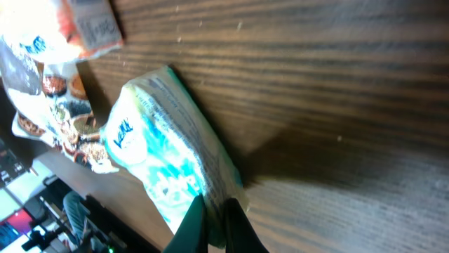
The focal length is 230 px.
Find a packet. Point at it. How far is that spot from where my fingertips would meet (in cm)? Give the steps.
Where the fingertips would meet: pixel (222, 209), depth ≈ 9.5 cm
Packet: pixel (163, 143), depth ≈ 8.9 cm
Forward = object depth − fingertip depth = 8.9 − 9.5 = -0.6 cm
Right of the fingertips ≈ -2.3 cm
Down from the fingertips ≈ -2.8 cm
Straight-line distance = √(forward² + right² + down²) = √((-0.6)² + (-2.3)² + (-2.8)²) = 3.7 cm
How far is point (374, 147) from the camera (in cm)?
6.4
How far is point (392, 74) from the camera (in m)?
0.053
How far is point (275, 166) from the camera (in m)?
0.092
